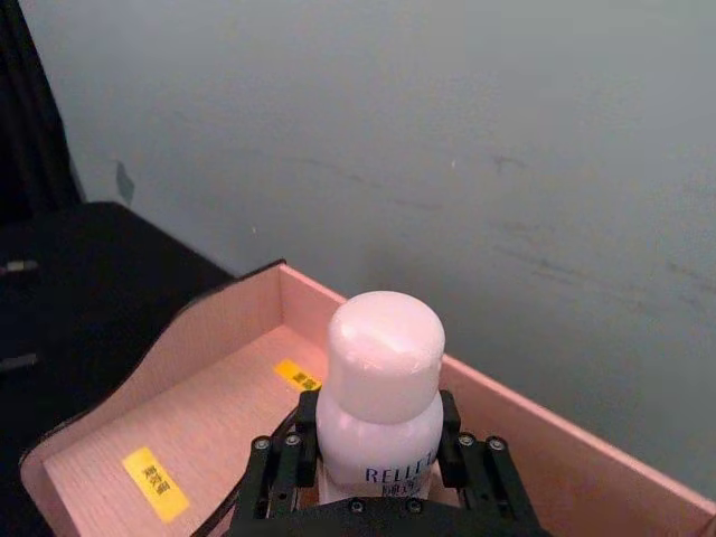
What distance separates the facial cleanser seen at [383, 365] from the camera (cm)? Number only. 11.3
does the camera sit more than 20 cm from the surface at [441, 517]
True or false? false
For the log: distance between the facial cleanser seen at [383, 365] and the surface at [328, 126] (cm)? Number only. 28.9
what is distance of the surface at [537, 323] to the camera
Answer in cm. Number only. 30.3
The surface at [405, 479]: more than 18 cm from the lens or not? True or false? false
